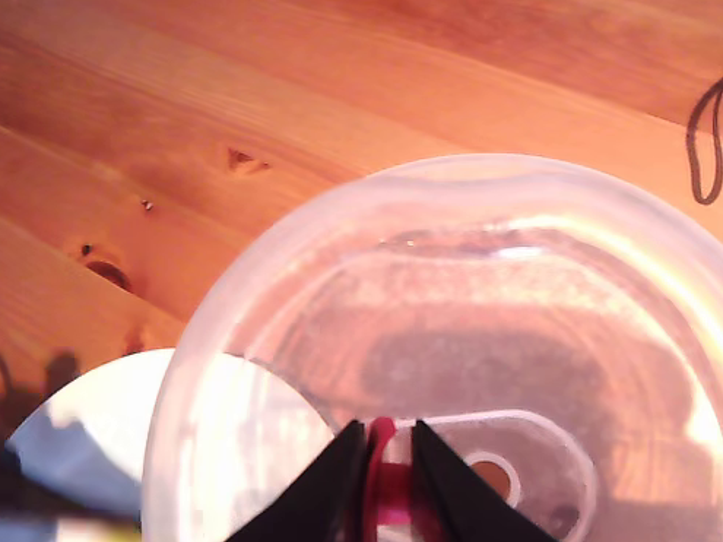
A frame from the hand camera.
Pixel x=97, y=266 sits 36.1 cm from the camera.
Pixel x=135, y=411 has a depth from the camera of 31.3 cm.
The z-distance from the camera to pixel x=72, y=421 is 31.8 cm.
